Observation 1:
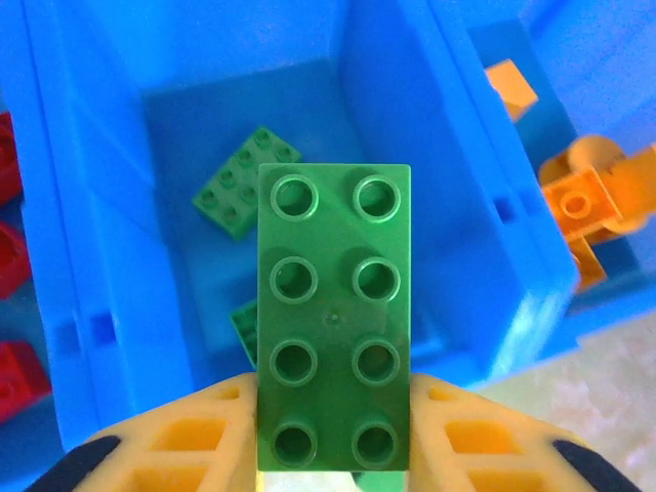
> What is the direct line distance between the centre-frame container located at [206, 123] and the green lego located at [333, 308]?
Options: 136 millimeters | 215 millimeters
215 millimeters
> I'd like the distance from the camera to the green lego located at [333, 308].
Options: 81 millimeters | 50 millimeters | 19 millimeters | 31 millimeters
81 millimeters
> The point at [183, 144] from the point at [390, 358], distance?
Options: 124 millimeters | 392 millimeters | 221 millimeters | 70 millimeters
221 millimeters
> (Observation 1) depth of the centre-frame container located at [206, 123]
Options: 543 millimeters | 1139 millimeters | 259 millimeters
259 millimeters
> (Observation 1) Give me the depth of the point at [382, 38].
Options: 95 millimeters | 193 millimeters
193 millimeters
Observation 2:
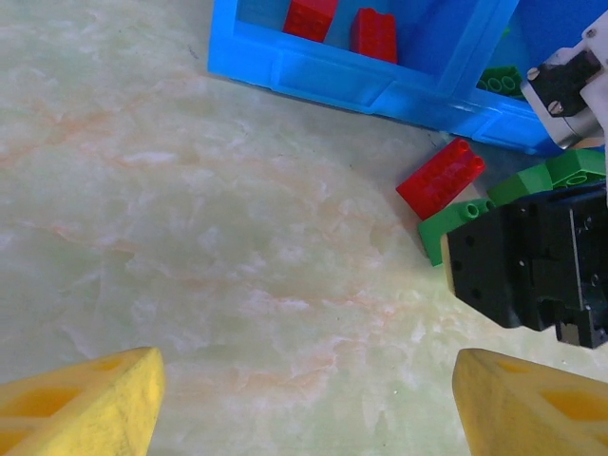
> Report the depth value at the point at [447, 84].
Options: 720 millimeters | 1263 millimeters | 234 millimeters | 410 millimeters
234 millimeters
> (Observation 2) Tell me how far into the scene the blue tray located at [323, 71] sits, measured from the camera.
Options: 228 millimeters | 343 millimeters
228 millimeters
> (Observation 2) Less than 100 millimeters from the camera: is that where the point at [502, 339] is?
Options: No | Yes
No
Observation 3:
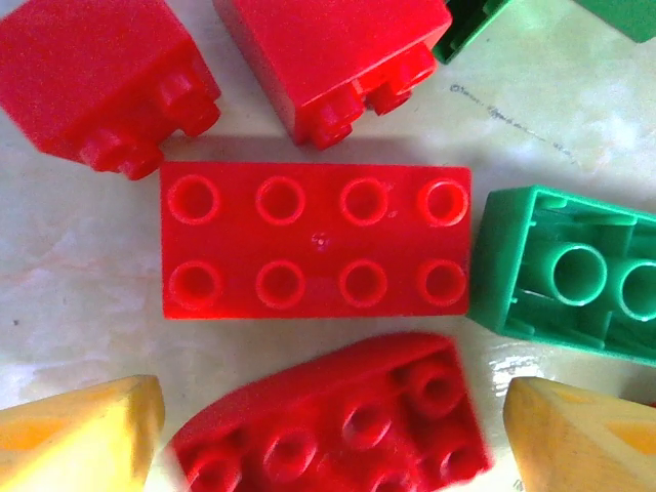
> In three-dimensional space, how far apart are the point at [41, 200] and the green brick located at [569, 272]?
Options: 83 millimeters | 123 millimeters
123 millimeters
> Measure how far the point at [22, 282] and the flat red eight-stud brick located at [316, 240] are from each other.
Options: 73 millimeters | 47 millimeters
73 millimeters
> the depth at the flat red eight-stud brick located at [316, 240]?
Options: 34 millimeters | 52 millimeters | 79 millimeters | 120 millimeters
79 millimeters
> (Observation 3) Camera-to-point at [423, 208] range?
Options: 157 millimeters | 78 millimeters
78 millimeters
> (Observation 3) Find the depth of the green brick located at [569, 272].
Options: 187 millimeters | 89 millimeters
89 millimeters
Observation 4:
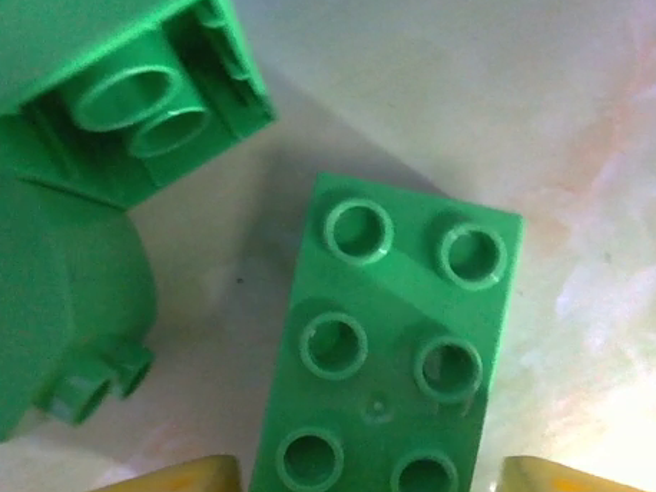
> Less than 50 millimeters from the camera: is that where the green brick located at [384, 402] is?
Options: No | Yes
No
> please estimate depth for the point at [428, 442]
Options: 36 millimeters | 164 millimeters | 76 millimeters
76 millimeters
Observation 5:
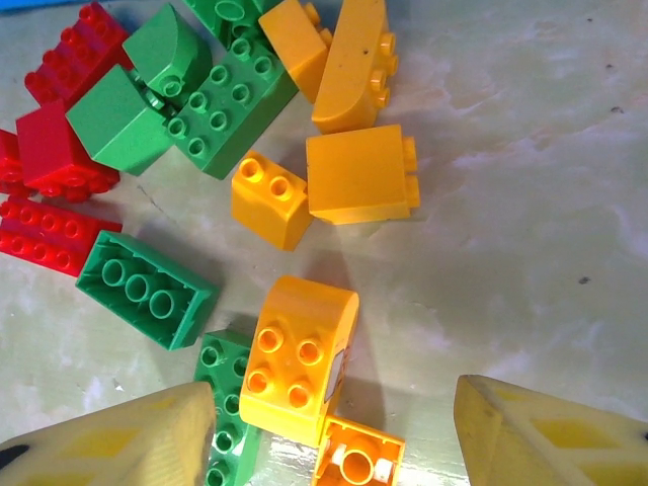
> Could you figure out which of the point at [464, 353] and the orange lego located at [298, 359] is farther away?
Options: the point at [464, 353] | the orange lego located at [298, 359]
the point at [464, 353]
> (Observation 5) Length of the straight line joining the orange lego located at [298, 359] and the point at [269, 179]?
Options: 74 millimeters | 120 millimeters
74 millimeters
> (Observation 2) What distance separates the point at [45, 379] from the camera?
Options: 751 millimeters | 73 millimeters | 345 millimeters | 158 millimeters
73 millimeters
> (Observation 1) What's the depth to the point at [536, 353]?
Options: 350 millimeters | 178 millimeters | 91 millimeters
178 millimeters
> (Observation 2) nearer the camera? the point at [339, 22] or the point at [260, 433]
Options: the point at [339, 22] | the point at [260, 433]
the point at [260, 433]
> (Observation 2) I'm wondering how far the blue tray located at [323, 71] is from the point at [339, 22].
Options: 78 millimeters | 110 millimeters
110 millimeters
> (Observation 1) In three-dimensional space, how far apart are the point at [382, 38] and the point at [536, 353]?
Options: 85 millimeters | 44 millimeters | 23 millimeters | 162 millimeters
162 millimeters
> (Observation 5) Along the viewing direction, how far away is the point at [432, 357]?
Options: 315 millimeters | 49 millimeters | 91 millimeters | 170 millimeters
170 millimeters
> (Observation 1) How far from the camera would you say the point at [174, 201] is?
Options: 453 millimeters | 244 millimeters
244 millimeters
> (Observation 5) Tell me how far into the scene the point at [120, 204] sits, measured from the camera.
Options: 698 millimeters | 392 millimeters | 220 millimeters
220 millimeters
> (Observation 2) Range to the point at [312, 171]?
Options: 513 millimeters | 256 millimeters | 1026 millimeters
256 millimeters
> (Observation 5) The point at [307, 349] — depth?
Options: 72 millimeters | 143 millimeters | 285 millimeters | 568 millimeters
143 millimeters
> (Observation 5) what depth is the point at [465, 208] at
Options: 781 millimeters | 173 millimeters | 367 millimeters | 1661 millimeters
173 millimeters
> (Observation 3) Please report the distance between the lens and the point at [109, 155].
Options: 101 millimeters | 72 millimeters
72 millimeters
